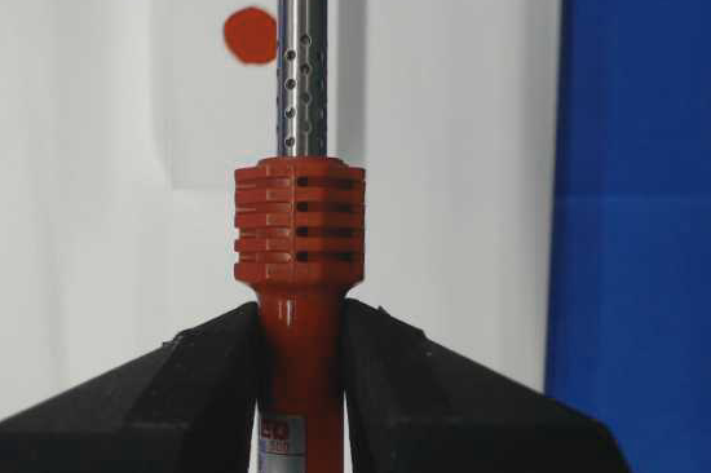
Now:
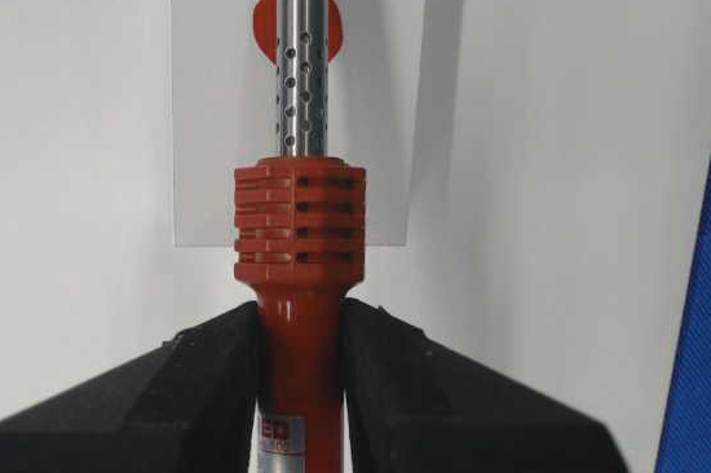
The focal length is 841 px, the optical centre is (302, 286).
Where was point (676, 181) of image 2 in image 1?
[547, 160]
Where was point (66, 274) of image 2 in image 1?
[100, 233]
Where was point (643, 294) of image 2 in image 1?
[531, 246]
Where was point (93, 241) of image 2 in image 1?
[121, 207]
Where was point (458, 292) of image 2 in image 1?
[392, 245]
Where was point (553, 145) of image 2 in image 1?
[455, 133]
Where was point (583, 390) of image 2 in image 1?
[492, 324]
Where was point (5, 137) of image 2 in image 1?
[59, 130]
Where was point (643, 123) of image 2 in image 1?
[519, 117]
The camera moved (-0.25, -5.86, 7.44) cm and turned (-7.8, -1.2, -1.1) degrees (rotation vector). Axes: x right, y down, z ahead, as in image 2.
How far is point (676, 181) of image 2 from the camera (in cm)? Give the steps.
Match in image 1: (547, 160)
Lens distortion: small
Without the rotation = (547, 160) rotated by (7.8, 1.2, 1.1) degrees = (578, 44)
Shift in y = 44 - 181 = -137 px
Pixels from centre = 44 - 286 = -242 px
Depth = (focal length × move down - pixels from centre × move ahead) / shift = (841 × (-5.86) - (-242) × 7.44) / (-137) = (-4928.26 - (-1800.48)) / (-137) = -3127.78 / (-137) = 22.8 cm
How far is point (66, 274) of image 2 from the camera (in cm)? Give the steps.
Match in image 1: (100, 233)
Lens distortion: small
Without the rotation = (100, 233) rotated by (7.8, 1.2, 1.1) degrees = (117, 113)
Shift in y = 113 - 274 = -161 px
Pixels from centre = 113 - 286 = -173 px
Depth = (focal length × move down - pixels from centre × move ahead) / shift = (841 × (-5.86) - (-173) × 7.44) / (-161) = (-4928.26 - (-1287.12)) / (-161) = -3641.14 / (-161) = 22.6 cm
